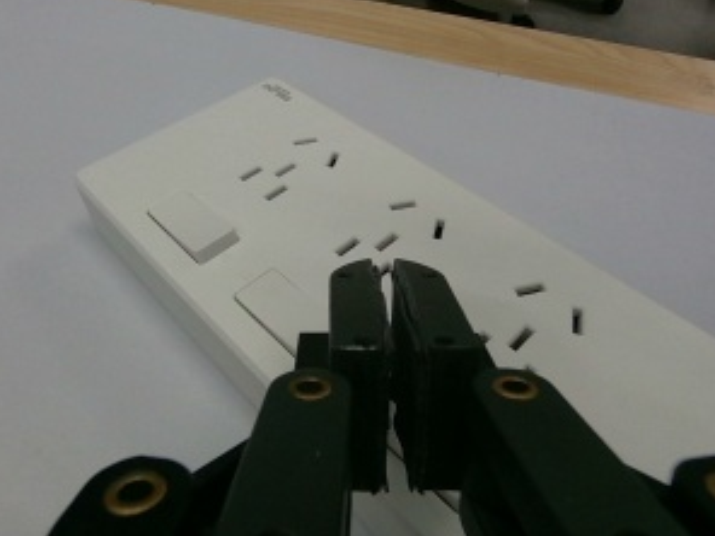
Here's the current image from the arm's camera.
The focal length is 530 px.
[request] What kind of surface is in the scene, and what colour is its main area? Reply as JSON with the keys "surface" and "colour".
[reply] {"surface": "flat tabletop", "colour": "pale grey"}
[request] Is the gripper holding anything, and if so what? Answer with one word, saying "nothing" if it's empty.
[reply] Nothing
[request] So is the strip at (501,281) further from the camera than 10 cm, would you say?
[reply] Yes.
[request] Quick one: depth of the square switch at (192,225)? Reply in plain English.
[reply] The range from the camera to the square switch at (192,225) is 14.8 cm.
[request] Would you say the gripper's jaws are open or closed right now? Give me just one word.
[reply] Closed
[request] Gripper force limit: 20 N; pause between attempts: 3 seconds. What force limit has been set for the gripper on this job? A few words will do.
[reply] 20 N
